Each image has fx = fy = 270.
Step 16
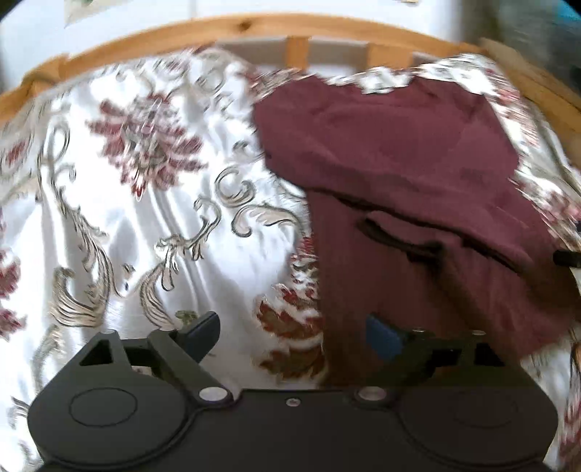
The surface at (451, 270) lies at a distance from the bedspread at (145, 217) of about 29.0 cm.
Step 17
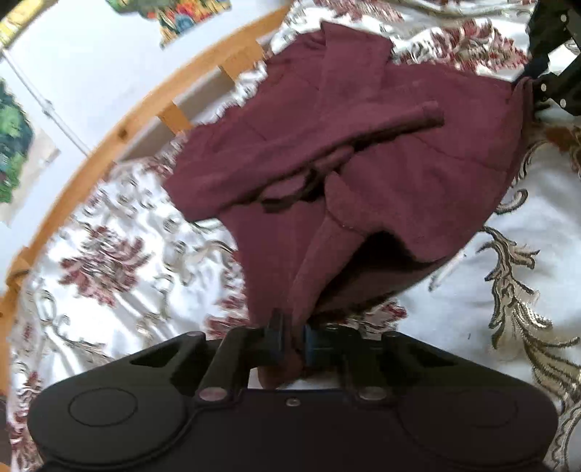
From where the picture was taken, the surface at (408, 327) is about 14.3 cm away.
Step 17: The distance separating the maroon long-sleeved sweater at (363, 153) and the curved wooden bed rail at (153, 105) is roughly 51.0 cm.
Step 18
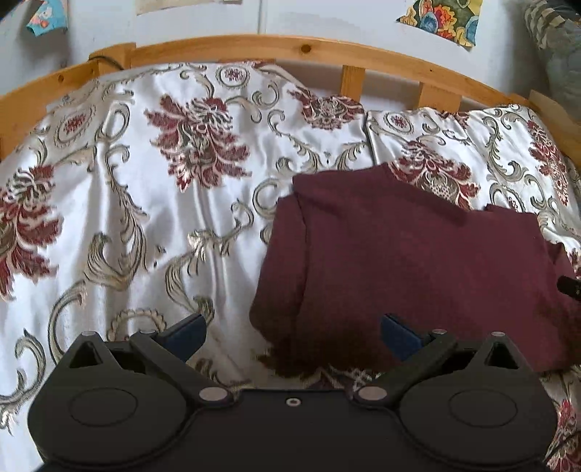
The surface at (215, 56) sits 43.3 cm from the camera.
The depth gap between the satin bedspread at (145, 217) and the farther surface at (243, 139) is 13.1 cm.
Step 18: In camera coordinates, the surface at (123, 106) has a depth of 26.7 cm.
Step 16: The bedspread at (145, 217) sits 23.2 cm from the camera.
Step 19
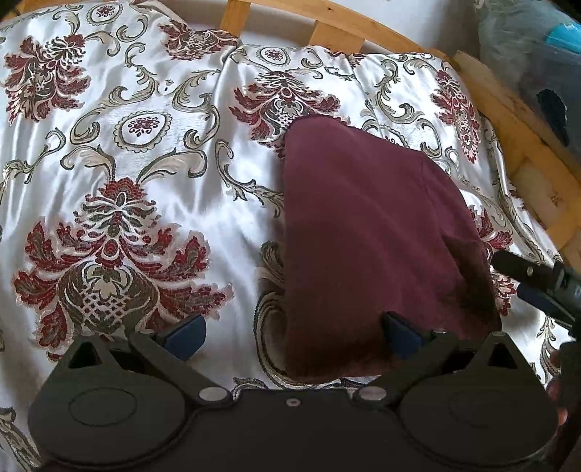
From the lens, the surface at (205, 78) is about 31.1 cm away.
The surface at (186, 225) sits 20.5 cm from the camera.
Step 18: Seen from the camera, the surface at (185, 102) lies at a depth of 33.5 cm.
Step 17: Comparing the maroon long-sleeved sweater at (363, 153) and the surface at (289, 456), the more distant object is the maroon long-sleeved sweater at (363, 153).
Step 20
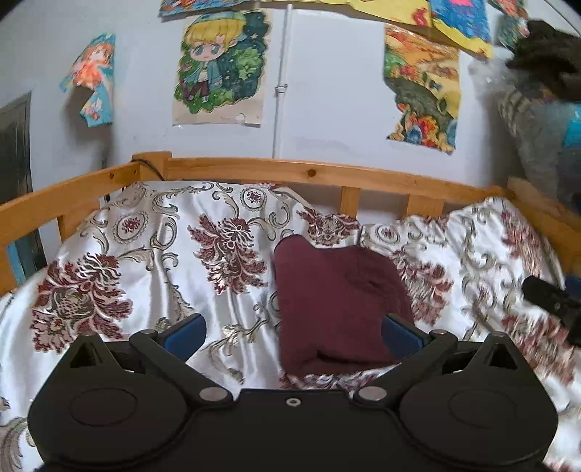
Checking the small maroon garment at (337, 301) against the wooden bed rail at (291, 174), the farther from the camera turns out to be the wooden bed rail.
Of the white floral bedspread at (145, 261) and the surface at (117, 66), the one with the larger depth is the surface at (117, 66).
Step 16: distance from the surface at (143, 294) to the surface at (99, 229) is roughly 8.0 cm
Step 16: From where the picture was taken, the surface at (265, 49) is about 43.9 cm away.
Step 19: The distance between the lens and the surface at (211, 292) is 18.0 cm.
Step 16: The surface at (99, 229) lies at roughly 20.4 cm from the camera.
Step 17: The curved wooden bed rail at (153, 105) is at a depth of 48.3 cm.
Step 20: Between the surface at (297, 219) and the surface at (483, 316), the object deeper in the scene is the surface at (297, 219).
